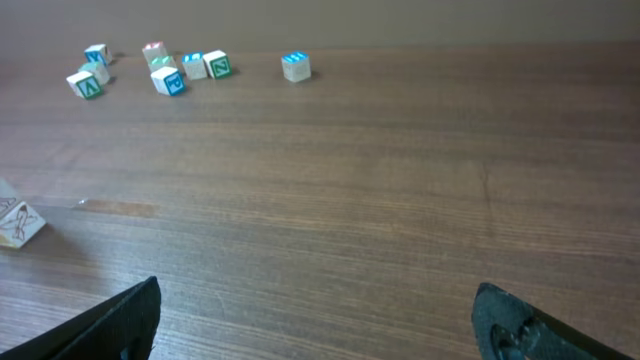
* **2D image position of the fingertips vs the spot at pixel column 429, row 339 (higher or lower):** higher
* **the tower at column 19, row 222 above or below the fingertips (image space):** above
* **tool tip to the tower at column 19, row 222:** 31.1 cm
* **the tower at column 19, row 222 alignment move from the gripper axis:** left 25.5 cm and down 7.7 cm
